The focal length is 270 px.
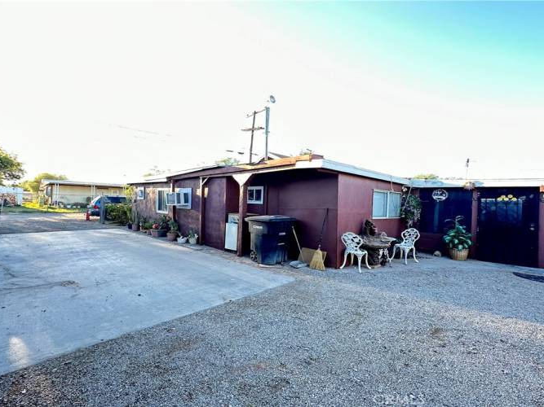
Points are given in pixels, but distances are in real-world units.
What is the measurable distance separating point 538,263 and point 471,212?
6.59 feet

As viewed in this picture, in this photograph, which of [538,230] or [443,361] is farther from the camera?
[538,230]

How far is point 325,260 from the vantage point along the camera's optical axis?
6.63 metres

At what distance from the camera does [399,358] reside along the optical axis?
268 cm

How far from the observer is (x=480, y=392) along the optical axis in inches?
85.3

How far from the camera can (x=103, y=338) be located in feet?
10.1

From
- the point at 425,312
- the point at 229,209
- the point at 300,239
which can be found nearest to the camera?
the point at 425,312

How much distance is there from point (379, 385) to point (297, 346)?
910 millimetres

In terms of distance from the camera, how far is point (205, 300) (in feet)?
14.1

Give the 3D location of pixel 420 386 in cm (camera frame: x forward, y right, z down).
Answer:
(226, 125, 154)

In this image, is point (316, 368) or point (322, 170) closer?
point (316, 368)

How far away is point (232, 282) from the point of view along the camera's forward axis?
5.27m

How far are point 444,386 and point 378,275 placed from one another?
378cm

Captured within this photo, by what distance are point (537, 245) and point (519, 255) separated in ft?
1.59

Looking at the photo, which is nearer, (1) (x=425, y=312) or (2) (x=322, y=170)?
(1) (x=425, y=312)

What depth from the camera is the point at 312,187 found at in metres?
7.00

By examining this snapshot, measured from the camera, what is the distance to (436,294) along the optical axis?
4.74m

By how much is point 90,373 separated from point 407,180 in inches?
355

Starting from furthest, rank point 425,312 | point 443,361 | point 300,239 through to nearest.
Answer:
point 300,239
point 425,312
point 443,361

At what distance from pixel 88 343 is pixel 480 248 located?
31.5ft

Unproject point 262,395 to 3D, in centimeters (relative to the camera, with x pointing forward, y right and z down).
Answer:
(216, -7, 151)

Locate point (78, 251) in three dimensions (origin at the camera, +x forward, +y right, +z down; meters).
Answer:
(8.03, -5.46, 1.36)

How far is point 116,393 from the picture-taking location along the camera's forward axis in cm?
217
